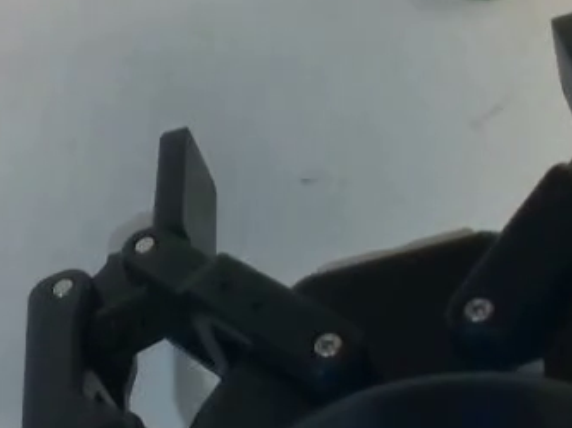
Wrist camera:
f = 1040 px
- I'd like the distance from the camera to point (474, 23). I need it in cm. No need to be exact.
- 38 cm
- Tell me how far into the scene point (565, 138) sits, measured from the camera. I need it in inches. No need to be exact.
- 16 in
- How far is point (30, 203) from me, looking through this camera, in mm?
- 424 mm
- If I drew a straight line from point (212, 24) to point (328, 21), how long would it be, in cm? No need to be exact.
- 4 cm
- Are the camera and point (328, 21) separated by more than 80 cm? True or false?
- False
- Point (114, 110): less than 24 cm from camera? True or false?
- False
